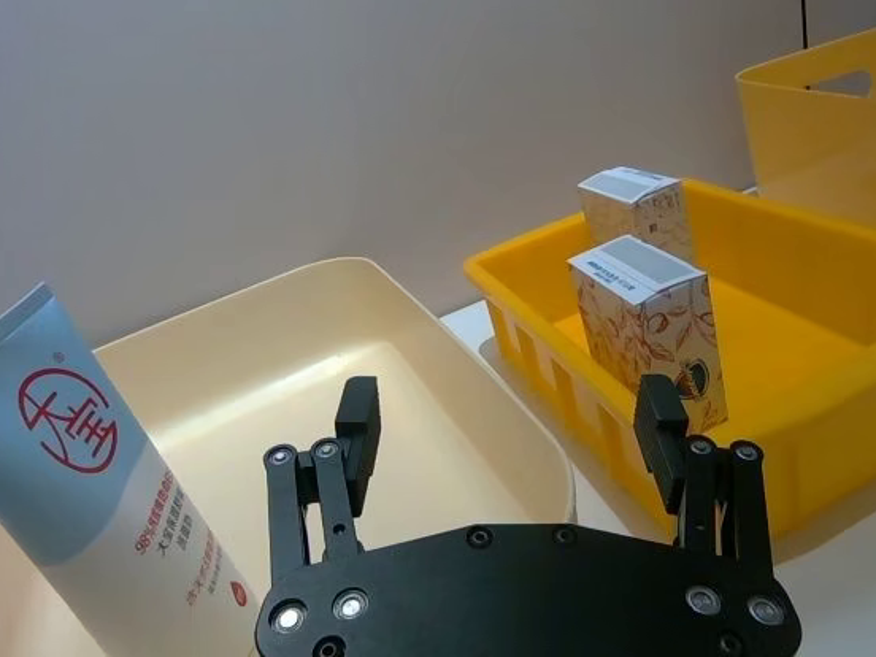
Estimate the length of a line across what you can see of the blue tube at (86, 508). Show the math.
Real span ≈ 5.2 cm
Endpoints: (23, 551), (160, 459)
Span in pixels = √((160 − 23)² + (551 − 459)²) = 165 px
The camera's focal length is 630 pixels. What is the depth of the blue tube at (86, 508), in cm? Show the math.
Distance from the camera = focal length × real span ÷ span in pixels = 630 × 5.2 ÷ 165 = 19.9 cm
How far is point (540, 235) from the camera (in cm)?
42.5
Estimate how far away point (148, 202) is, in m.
0.41
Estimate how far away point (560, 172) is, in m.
0.52
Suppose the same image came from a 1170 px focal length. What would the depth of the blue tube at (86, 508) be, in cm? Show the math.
Distance from the camera = focal length × real span ÷ span in pixels = 1170 × 5.2 ÷ 165 = 36.9 cm
